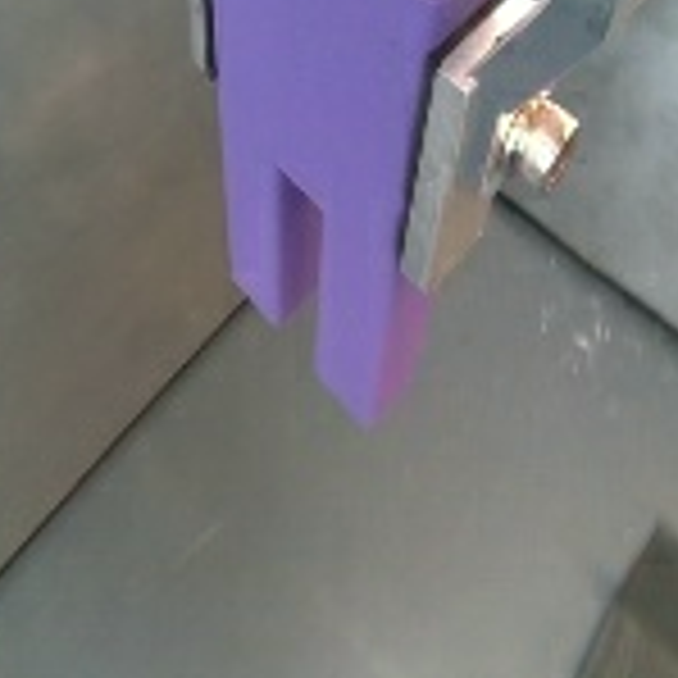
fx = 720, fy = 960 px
- What is the true 3D distance from the spot at pixel (621, 43) to the spot at pixel (662, 84) (metres)?
- 0.033 metres
- Tell me the distance between the camera and the spot at pixel (439, 566). Report lengths in metres.
- 0.403 metres
- Depth estimate for the spot at pixel (621, 43), please. Report lengths in metres.
- 0.480 metres
- Which one is deeper in the image, the spot at pixel (389, 543) or the spot at pixel (662, 84)?
- The spot at pixel (662, 84)
- Estimate depth: the spot at pixel (138, 489). Report lengths in metres.
- 0.408 metres
- Please tell me the depth of the spot at pixel (207, 138) as seen from the camera. Report lengths in metres.
- 0.437 metres
- Give the depth of the spot at pixel (461, 507) relative to the camera. Report lengths in metres.
- 0.419 metres
